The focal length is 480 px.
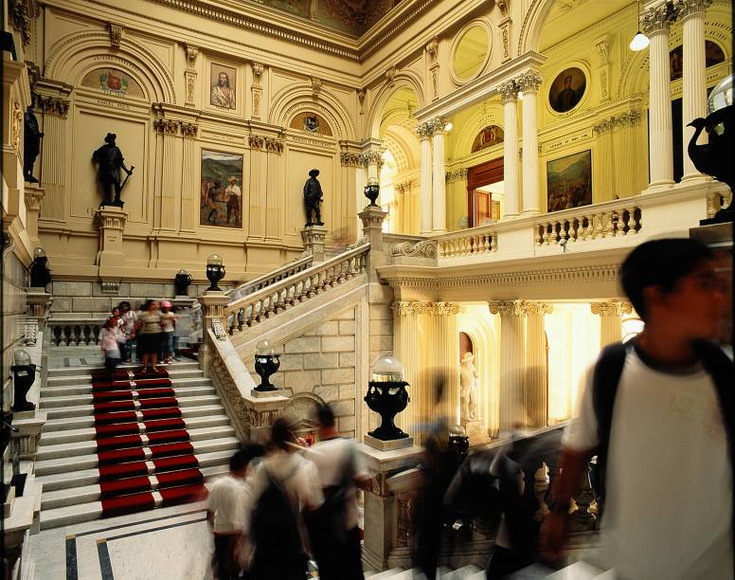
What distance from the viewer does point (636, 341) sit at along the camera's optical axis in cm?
143

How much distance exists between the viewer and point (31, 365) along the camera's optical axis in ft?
21.2

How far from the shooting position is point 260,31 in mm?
17250

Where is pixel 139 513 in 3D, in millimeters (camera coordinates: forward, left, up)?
(6633, 3171, -3105)

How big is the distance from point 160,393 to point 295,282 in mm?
3665

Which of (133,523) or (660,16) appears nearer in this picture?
(133,523)

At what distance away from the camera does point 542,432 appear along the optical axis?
4.01 meters

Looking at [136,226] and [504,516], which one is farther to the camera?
[136,226]

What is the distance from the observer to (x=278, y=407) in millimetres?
7918

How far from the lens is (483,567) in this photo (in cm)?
362

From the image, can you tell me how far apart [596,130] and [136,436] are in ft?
49.2

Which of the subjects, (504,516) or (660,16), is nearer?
(504,516)

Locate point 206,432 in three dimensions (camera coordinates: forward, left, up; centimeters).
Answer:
(833, 281, -249)

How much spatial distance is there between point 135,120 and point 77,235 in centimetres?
422

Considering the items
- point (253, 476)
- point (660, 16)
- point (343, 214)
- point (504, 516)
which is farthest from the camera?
point (343, 214)

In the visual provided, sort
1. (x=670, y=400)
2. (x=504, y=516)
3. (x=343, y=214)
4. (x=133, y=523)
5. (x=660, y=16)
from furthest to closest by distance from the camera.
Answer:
(x=343, y=214)
(x=660, y=16)
(x=133, y=523)
(x=504, y=516)
(x=670, y=400)

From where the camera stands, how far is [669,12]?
9.55 m

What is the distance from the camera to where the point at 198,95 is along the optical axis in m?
16.4

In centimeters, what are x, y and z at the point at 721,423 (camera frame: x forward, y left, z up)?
(123, -91, -34)

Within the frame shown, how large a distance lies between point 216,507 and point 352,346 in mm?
8396

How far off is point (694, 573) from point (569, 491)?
1.31ft

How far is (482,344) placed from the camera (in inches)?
668

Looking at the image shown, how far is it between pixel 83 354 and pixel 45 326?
114 cm
